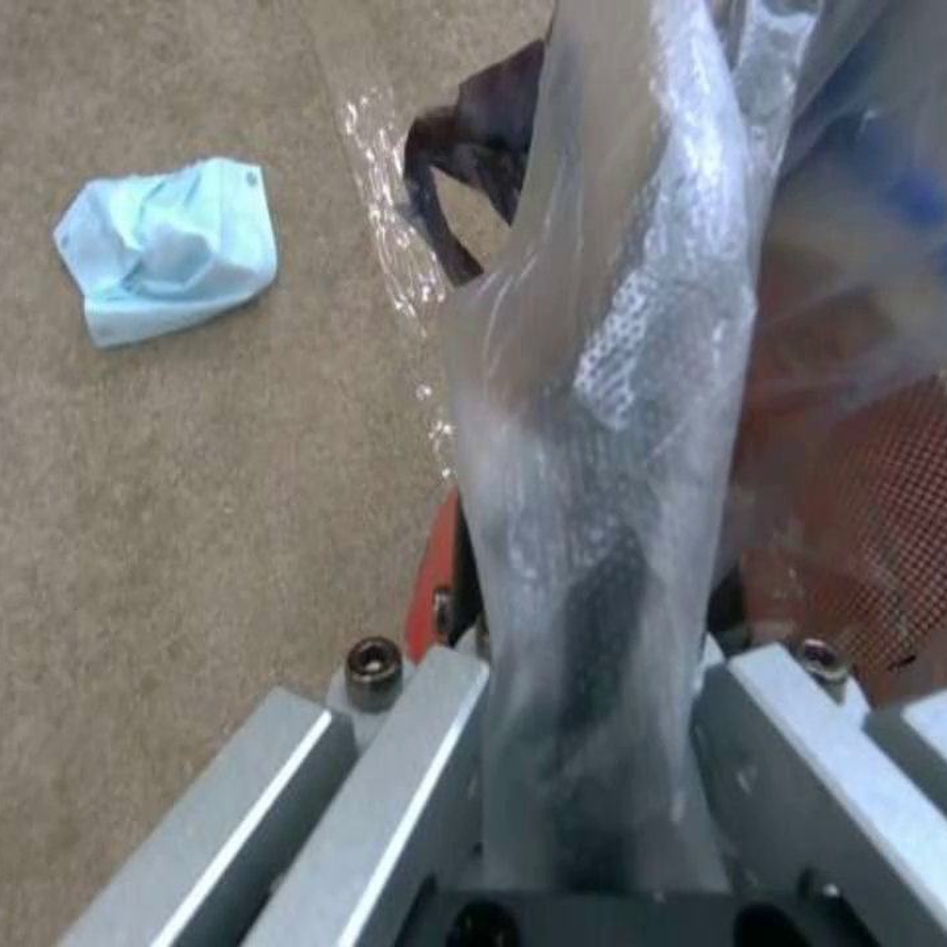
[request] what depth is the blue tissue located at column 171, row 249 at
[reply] ~36.1 cm.
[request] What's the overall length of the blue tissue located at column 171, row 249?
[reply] ~12.2 cm.
